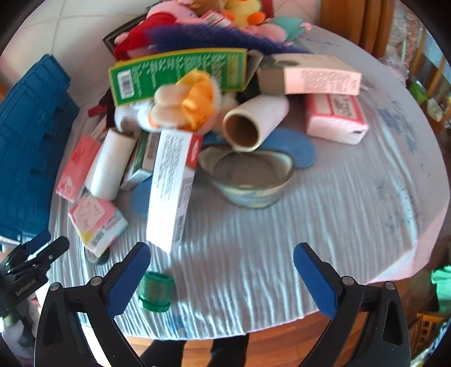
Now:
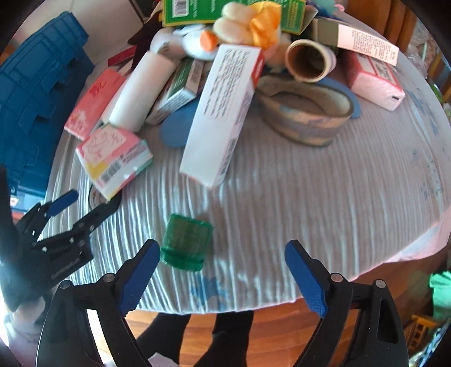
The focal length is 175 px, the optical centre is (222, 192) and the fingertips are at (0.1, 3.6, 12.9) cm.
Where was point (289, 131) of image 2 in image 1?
[232, 199]
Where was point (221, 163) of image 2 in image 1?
[174, 235]
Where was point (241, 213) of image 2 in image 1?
[195, 269]
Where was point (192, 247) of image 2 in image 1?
[159, 296]
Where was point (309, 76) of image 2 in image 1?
[247, 143]
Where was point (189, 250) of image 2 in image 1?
[157, 299]
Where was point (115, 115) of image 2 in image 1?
[94, 188]
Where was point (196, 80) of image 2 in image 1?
[152, 155]
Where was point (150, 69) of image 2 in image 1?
[114, 148]
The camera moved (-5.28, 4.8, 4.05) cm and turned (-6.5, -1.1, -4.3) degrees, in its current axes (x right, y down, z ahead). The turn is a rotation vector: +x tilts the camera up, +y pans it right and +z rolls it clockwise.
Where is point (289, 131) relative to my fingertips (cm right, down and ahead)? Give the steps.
Same point in image 1: (232, 199)
Lens distortion: too large to triangulate
Depth ≈ 16.0 cm
Right of the camera ≈ 6.8 cm
Down from the camera ≈ -6.1 cm
From the fingertips = (right, down, depth) - fingertips = (6.8, -6.1, 16.0) - (0.1, 3.6, 12.9) = (6.7, -9.7, 3.1) cm
If I closed now, would that point be between the fingertips? no
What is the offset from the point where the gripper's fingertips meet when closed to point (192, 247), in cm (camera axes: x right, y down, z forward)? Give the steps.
Same point in image 1: (159, 296)
Lens distortion: too large to triangulate
Depth ≈ 13.3 cm
Right of the camera ≈ -2.4 cm
Down from the camera ≈ 4.3 cm
From the fingertips = (right, down, depth) - fingertips = (-2.4, 4.3, 13.3) - (0.1, 3.6, 12.9) = (-2.5, 0.7, 0.4) cm
If I closed now, would that point be between the fingertips? maybe
